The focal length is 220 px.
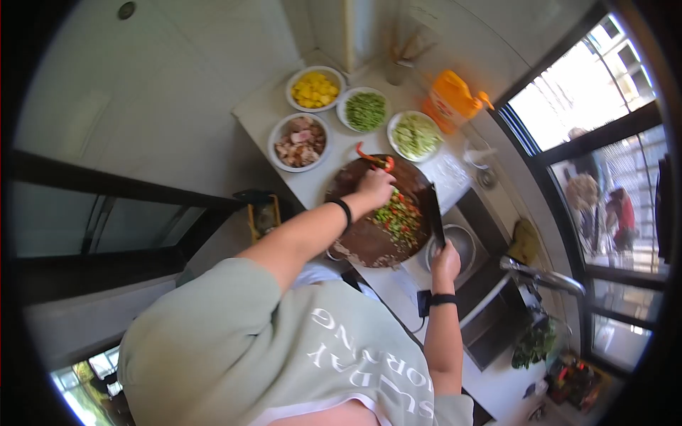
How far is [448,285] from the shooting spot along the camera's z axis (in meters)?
0.438

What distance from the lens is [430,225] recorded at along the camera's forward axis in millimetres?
609

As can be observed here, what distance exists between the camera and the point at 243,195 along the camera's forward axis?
0.957 metres

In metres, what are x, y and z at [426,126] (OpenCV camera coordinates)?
(0.275, -0.261, 0.620)

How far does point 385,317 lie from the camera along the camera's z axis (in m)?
0.346

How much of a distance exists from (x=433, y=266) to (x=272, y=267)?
0.371 m

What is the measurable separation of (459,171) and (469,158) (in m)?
0.066

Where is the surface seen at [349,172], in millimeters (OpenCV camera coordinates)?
(27, -105, 631)

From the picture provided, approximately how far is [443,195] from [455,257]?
0.749ft

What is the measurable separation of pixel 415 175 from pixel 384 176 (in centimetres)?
12.0

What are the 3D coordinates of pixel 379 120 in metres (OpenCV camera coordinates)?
(0.128, -0.284, 0.652)

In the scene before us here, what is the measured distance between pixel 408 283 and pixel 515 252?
40.2 cm

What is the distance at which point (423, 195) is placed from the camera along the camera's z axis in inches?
24.42

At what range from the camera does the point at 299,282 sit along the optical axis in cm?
50.6

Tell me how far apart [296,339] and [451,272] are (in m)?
0.402

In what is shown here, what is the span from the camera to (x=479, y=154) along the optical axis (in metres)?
0.608

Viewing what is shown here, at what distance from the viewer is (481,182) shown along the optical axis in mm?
628

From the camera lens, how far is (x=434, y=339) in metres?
0.354
